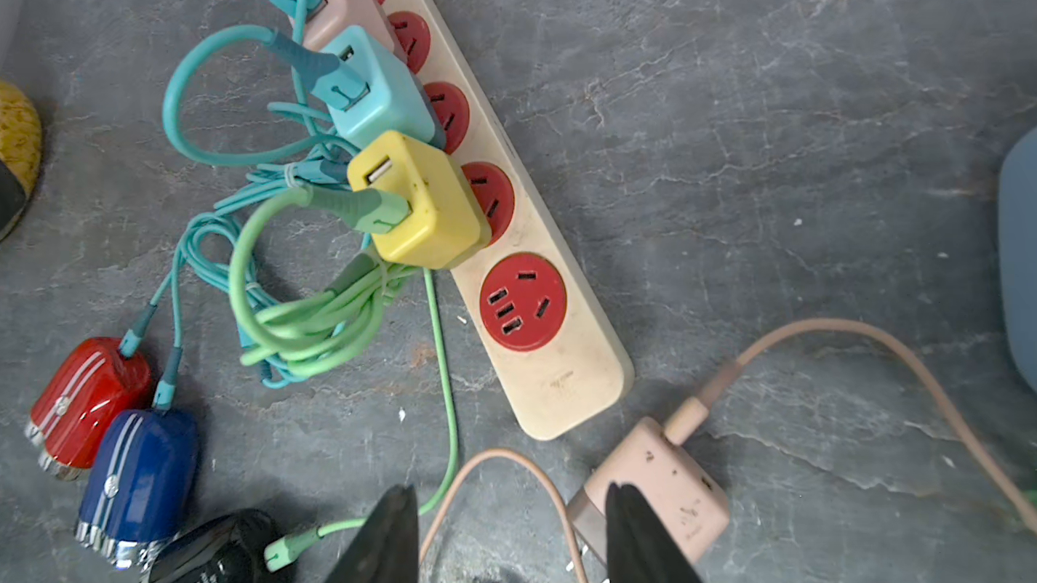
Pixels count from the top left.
Measured in 3D, the distance from the red shaver @ (89, 395) to the teal charger @ (382, 99) is 253 millimeters.
Between the loose pink charger @ (666, 475) and the grey stone-patterned table @ (810, 99), the object deeper in the scene is the grey stone-patterned table.
Going straight from the yellow charger @ (425, 208) to the loose pink charger @ (666, 475) covers 120 millimeters.
For the red shaver @ (89, 395) versus the teal charger @ (382, 99), the deeper object is the red shaver.
The real width of the blue shaver @ (142, 475) is roughly 52 millimeters.
